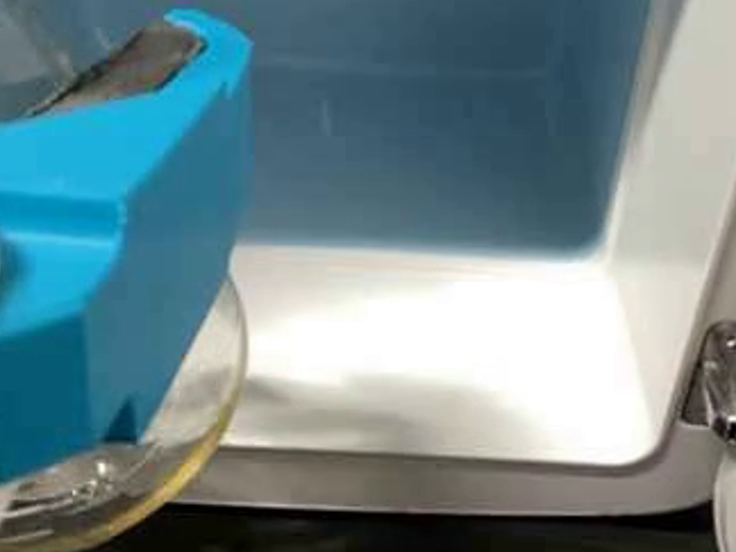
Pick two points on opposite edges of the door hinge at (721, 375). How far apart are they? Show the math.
Real size ≈ 2.7 cm
Endpoints: (714, 324), (731, 444)
Size in the image = √((731 − 714)² + (444 − 324)²) = 121 px
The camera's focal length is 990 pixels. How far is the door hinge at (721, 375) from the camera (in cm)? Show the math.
Depth = focal length × real size / size in the image = 990 × 2.7 / 121 = 22.1 cm
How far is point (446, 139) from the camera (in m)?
0.373
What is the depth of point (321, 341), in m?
0.287
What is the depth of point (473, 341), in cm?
28.9
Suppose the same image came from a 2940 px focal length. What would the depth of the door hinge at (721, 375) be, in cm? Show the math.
Depth = focal length × real size / size in the image = 2940 × 2.7 / 121 = 65.6 cm
